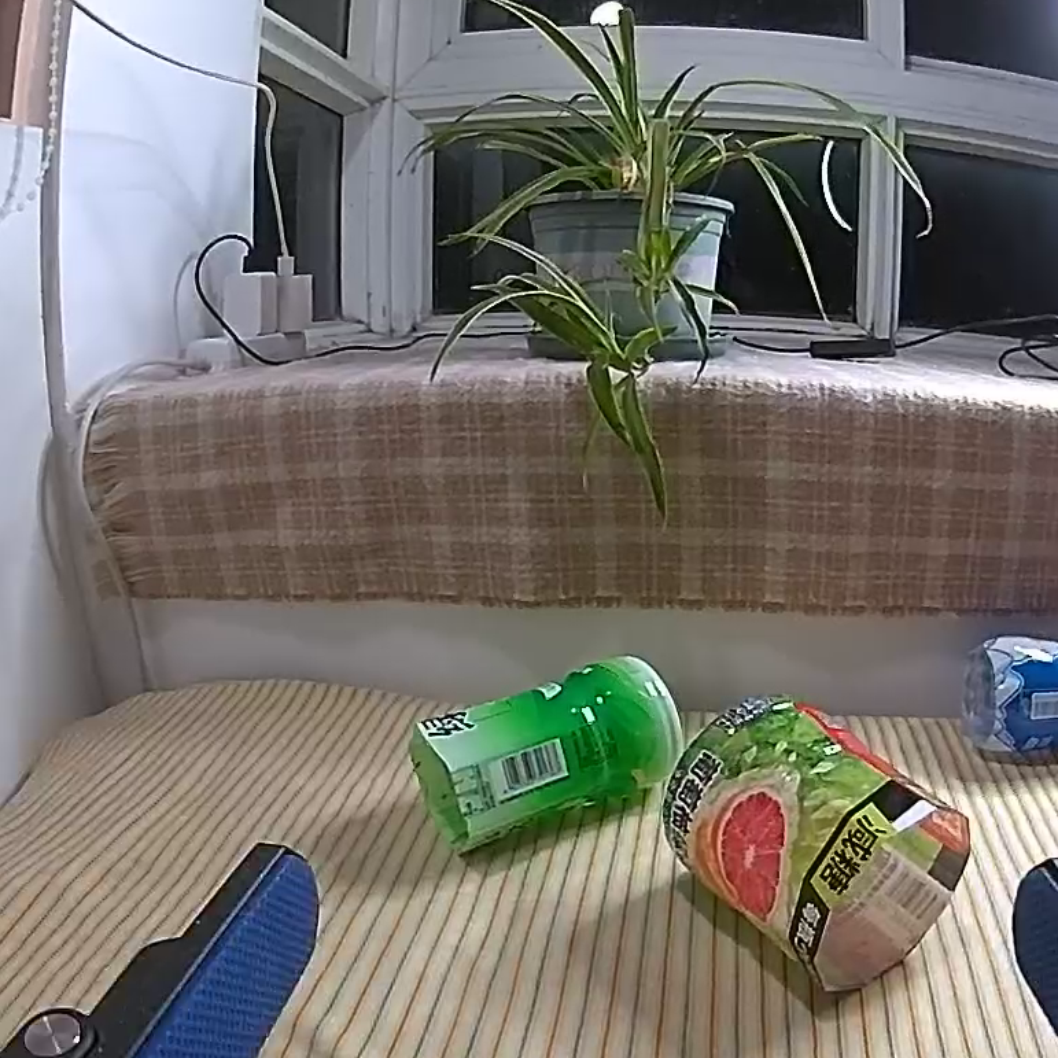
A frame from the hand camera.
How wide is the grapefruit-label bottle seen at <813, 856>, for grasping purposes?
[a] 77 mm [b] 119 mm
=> [a]
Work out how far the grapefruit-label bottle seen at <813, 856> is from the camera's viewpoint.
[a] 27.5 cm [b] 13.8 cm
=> [a]
